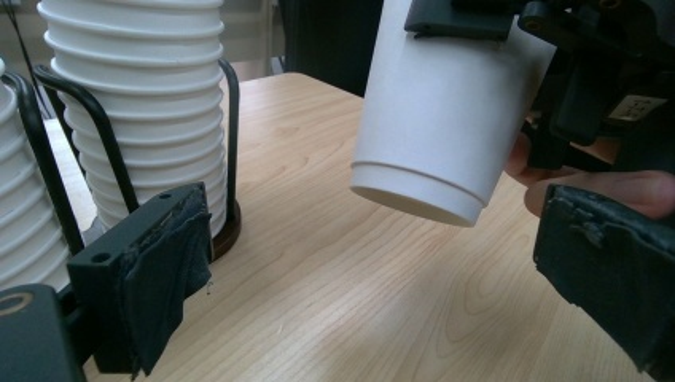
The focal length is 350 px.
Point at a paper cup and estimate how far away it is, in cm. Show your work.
Position in the image: (452, 86)
Endpoints: (426, 216), (466, 39)
Apparent span = √((466 - 426)² + (216 - 39)²) = 181 px
True span ≈ 6.9 cm
Depth = focal length × true span / apparent span = 350 × 6.9 / 181 = 13.3 cm
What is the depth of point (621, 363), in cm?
22.1
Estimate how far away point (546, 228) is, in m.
0.09
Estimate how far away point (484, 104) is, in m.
0.13
